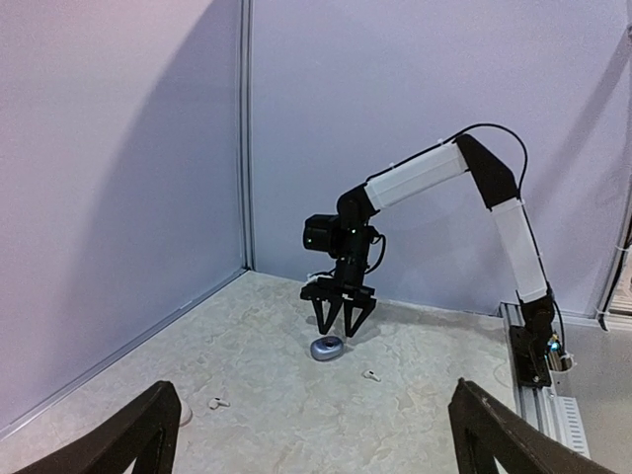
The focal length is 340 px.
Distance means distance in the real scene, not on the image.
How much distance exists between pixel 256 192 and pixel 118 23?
59.5cm

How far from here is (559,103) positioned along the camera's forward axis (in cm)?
57.7

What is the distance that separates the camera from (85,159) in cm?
48.3

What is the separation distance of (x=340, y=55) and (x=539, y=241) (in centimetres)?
66.3

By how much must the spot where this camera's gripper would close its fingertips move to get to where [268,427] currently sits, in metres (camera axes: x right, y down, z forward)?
(-0.067, 0.235, 0.346)

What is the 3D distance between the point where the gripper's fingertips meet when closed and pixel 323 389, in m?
0.475

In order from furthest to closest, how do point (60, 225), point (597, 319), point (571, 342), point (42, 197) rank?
1. point (597, 319)
2. point (571, 342)
3. point (60, 225)
4. point (42, 197)

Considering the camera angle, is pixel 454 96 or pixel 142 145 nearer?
pixel 142 145

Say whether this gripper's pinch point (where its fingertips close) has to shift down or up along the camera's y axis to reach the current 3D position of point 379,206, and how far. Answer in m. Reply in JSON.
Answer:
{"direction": "up", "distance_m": 0.097}

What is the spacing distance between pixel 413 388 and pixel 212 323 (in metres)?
0.434

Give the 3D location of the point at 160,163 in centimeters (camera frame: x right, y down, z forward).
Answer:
(-32.4, -14.6, 65.5)

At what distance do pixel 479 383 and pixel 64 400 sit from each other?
2.392 ft

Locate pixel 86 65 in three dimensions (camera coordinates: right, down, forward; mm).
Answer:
(-390, -287, 440)

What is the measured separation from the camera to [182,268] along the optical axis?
0.765 m

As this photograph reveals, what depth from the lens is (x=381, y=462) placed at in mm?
376

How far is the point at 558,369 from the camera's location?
1.651 ft

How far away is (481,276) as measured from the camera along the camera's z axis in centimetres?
76.6

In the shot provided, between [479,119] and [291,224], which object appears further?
[291,224]

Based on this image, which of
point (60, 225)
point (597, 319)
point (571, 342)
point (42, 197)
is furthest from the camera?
point (597, 319)

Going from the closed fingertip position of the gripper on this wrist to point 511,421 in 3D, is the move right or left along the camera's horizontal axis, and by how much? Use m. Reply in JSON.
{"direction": "right", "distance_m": 0.048}

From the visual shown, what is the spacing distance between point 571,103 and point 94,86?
971 mm

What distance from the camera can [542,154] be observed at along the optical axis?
0.628 m

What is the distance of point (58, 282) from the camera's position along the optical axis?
459mm

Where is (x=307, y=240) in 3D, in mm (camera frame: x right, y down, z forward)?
(-11, 16, 647)

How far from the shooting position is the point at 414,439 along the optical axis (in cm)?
40.9

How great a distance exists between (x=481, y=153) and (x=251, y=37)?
70.2cm

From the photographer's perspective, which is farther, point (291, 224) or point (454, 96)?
point (291, 224)
